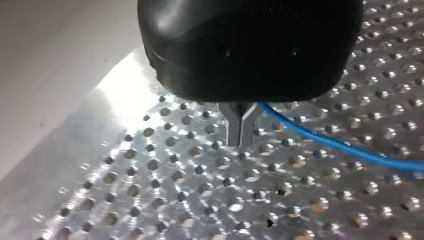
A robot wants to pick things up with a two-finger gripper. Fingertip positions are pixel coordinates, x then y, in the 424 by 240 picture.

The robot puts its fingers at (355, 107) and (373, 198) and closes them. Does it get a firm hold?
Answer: No

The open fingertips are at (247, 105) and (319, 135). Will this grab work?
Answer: Yes

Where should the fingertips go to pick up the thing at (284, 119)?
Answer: [[270, 92], [296, 175]]

